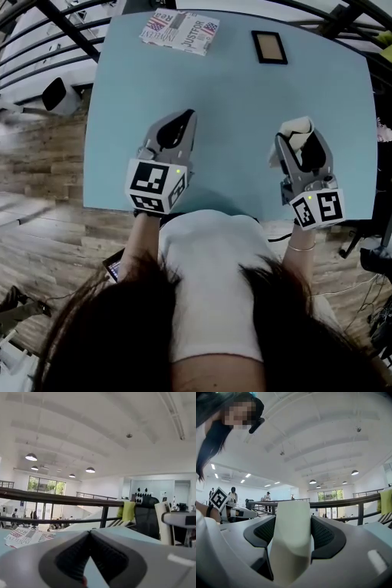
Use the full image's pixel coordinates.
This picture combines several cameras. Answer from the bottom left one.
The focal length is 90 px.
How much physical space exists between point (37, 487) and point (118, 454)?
5.548m

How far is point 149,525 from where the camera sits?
115.6 centimetres

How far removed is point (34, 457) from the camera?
2.781 meters

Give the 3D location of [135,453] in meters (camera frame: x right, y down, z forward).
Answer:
(1.832, -1.755, 3.948)

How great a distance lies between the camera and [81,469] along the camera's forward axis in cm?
634.1

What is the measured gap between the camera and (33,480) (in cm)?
508.9

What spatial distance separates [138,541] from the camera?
0.070m

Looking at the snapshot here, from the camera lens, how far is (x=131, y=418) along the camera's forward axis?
2.382m

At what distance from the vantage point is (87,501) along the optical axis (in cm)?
82.7

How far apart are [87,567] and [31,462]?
6454 mm

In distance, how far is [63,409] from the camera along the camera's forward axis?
2147 mm

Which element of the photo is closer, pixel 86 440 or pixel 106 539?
pixel 106 539

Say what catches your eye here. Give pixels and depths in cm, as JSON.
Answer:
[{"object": "dark railing", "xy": [13, 495], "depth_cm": 45.7}]

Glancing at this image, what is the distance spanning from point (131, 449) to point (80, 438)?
8.337 ft

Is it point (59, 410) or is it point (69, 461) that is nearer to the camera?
point (59, 410)

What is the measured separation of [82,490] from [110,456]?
2.969m

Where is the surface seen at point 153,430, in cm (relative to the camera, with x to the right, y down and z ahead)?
(212.5, -215.7, 265.7)

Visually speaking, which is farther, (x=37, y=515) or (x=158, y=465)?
(x=37, y=515)
